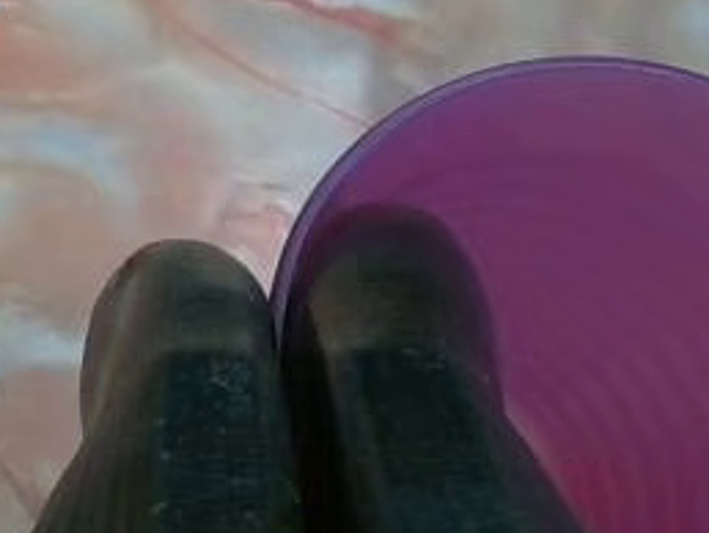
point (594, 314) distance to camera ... 0.143 meters.
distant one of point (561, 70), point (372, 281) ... Point (561, 70).
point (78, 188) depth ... 0.198 meters.
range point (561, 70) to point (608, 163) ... 0.014 meters.
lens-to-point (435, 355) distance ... 0.078 meters.
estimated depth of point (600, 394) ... 0.148 meters.
